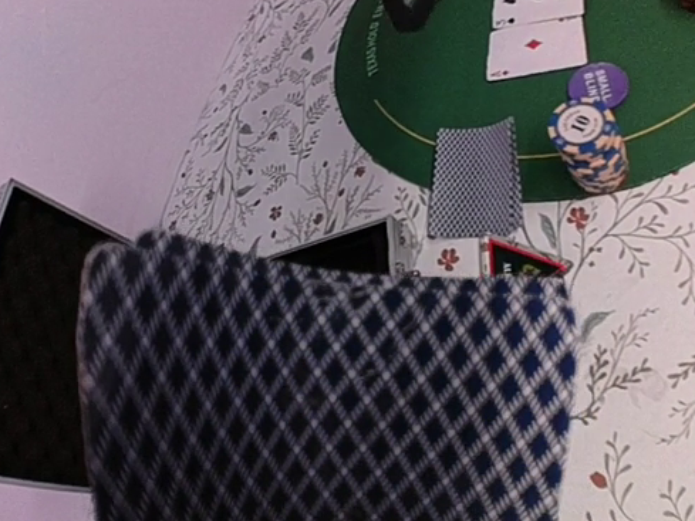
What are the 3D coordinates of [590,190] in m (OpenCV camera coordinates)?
(0.156, -0.045, 0.282)

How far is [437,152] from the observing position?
0.351 m

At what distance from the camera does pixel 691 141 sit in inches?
9.92

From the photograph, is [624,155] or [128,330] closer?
[128,330]

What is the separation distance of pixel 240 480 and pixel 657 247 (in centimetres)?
28.2

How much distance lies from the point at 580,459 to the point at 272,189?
1.234 feet

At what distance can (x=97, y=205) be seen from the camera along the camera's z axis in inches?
21.44

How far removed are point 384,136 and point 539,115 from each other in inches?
5.52

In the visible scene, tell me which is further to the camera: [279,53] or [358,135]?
[279,53]

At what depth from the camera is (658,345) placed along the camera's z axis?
23.2 centimetres

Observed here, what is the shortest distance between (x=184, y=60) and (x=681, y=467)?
72.3cm

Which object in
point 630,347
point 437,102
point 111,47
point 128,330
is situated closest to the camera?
point 128,330

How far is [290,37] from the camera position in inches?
23.31

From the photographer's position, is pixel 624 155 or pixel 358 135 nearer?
pixel 624 155

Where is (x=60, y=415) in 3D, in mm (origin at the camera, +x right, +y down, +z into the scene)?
(-208, 111, 296)

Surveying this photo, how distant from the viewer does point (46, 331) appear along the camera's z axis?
0.304m

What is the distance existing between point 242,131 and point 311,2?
0.707 feet

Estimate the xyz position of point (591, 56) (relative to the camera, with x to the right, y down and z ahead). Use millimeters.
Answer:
(186, -158, 317)

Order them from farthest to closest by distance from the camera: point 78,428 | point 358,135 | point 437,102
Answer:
point 358,135 > point 437,102 > point 78,428

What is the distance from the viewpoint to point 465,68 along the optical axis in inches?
15.30

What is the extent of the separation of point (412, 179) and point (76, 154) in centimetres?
41.3

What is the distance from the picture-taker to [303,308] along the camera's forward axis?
0.053 m

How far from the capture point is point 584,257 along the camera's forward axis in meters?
0.277
